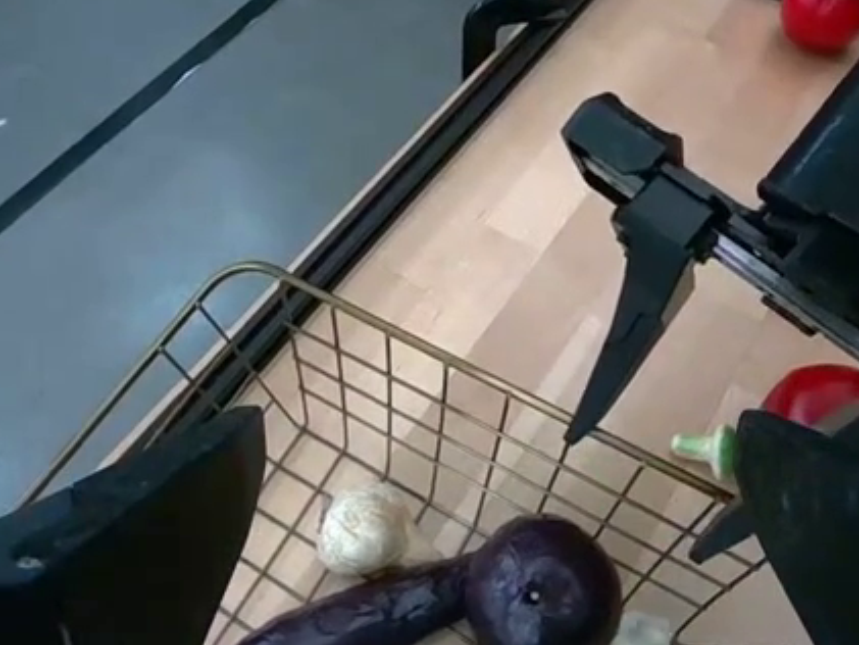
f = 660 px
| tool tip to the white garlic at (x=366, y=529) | 23.0 centimeters |
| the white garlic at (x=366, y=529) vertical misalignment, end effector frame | down by 14.8 centimeters |
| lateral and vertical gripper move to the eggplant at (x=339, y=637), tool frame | left by 5.9 centimeters, down by 18.1 centimeters |
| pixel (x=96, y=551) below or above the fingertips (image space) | below |
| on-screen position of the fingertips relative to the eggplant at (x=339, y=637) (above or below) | above |
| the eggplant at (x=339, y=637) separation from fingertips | 23.3 centimeters |
